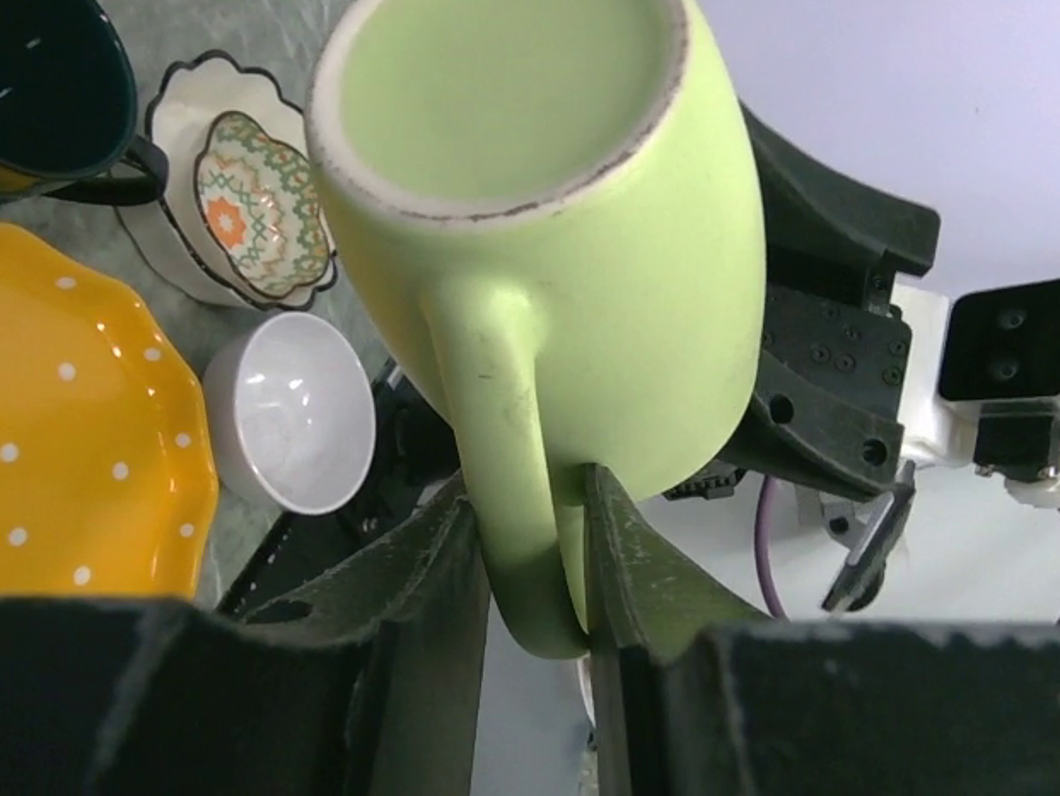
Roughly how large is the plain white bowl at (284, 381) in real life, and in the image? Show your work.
Real size ≈ 10.8 cm
Edge pixels: (275, 316), (307, 513)
Size in the image = √((307 - 275)² + (513 - 316)²) = 200 px
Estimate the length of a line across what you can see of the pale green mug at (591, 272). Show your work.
Real size ≈ 7.0 cm
Edge pixels: (390, 350), (760, 208)
Size in the image = √((760 - 390)² + (350 - 208)²) = 396 px
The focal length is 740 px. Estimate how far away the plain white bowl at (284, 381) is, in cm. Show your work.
Distance = focal length · real size / size in the image = 740 · 10.8 / 200 = 40.0 cm
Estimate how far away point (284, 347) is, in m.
0.42
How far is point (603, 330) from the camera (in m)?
0.12
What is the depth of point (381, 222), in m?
0.10
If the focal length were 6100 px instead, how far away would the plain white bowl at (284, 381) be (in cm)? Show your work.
Distance = focal length · real size / size in the image = 6100 · 10.8 / 200 = 329.4 cm
